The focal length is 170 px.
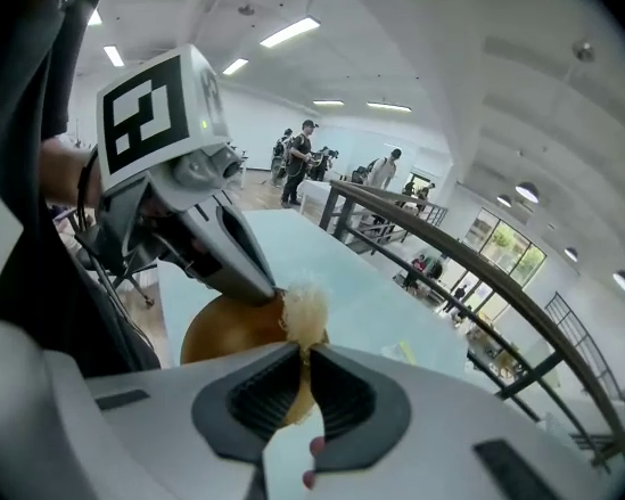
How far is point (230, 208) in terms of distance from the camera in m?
0.15

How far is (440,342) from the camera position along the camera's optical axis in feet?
1.53

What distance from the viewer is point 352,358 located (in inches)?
3.10

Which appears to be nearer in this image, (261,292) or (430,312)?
(261,292)

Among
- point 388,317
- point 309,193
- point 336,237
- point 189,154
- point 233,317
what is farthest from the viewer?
point 309,193

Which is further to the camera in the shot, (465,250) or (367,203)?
(367,203)

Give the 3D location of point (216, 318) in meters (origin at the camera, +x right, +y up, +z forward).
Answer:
(-0.084, -0.059, 0.132)

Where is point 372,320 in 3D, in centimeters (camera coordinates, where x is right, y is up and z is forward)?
(18.9, -21.8, 49.4)

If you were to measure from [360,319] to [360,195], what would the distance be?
0.69 m

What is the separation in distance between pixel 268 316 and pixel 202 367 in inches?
3.06

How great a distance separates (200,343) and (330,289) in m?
0.48

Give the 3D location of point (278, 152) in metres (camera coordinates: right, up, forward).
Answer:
(-0.883, 2.588, 4.180)

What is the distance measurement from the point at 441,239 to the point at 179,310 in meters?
0.98

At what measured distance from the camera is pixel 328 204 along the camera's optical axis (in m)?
1.15

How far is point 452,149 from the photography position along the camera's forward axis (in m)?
2.42

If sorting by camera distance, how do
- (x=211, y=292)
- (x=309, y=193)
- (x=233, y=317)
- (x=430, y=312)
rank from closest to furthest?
(x=233, y=317) → (x=211, y=292) → (x=430, y=312) → (x=309, y=193)

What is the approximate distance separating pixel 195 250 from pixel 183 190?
0.132ft

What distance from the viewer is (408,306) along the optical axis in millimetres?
589

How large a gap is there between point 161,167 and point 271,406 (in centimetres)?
14.7

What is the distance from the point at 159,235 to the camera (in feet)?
0.31

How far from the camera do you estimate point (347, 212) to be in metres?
1.05

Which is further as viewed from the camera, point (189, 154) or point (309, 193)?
point (309, 193)

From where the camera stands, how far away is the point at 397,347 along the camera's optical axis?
0.42m
